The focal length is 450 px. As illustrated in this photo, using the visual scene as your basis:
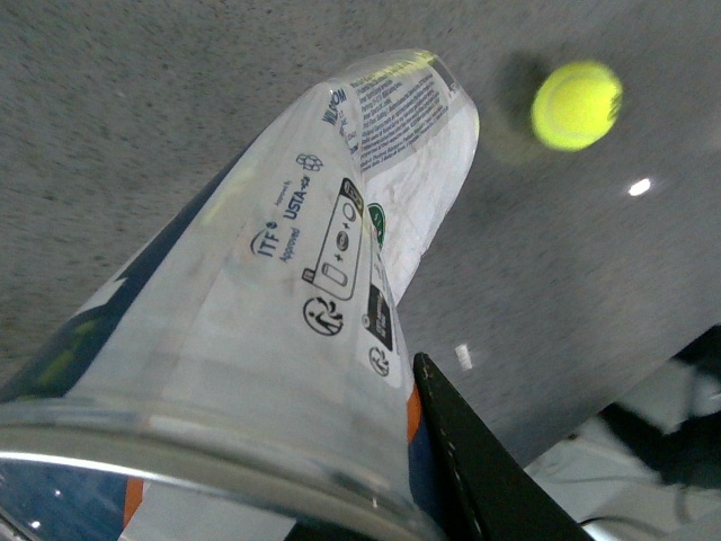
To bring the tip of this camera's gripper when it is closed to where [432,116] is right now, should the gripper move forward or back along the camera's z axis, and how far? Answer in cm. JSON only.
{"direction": "forward", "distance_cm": 6.5}

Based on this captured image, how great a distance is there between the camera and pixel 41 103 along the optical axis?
244 mm

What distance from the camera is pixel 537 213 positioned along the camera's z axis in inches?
15.40

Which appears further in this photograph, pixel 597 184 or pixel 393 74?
pixel 597 184

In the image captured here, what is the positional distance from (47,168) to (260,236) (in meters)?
0.237

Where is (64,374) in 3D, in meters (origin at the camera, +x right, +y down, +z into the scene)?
(-0.040, 0.013, 0.061)

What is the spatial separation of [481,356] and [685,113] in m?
0.348

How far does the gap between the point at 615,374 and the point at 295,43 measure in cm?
41.9

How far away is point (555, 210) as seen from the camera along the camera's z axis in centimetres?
39.9

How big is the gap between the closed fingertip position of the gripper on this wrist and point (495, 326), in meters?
0.297

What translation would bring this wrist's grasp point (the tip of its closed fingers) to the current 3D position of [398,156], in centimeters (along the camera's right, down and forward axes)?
(0.4, -6.2, 4.9)

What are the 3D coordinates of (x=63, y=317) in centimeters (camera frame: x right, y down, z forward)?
(-16.7, 2.3, 25.2)

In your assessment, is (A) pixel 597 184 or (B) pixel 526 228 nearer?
(B) pixel 526 228

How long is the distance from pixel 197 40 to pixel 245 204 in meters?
0.246

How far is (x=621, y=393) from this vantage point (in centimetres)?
45.1

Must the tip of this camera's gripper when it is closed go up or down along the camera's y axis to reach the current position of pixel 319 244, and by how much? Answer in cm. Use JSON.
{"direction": "up", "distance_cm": 2.7}

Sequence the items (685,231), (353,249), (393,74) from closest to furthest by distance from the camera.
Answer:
(353,249), (393,74), (685,231)

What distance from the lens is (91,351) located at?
63mm

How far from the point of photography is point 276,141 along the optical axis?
101mm

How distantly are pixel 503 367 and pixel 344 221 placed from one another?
0.336 m

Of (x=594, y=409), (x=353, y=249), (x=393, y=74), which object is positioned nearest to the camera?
(x=353, y=249)

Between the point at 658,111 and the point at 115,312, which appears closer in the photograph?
the point at 115,312

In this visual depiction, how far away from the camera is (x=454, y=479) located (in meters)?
0.065

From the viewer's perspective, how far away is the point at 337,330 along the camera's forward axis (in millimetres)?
71

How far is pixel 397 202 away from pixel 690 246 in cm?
47.9

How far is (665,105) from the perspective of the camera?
0.452 m

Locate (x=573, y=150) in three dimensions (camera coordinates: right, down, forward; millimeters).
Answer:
(193, -114, 404)
